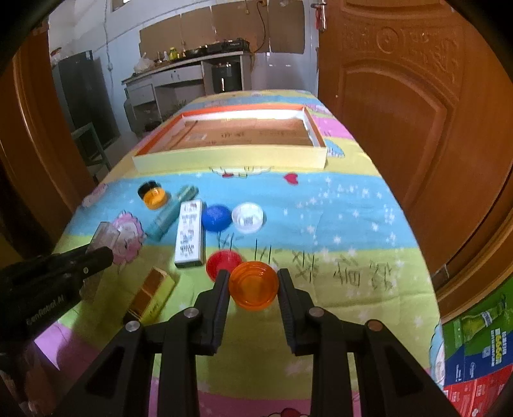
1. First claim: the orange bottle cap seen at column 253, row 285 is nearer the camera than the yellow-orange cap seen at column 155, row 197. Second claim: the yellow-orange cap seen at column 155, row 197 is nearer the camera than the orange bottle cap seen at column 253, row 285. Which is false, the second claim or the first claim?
the second claim
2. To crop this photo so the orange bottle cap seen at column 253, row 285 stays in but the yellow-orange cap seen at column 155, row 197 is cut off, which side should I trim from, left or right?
left
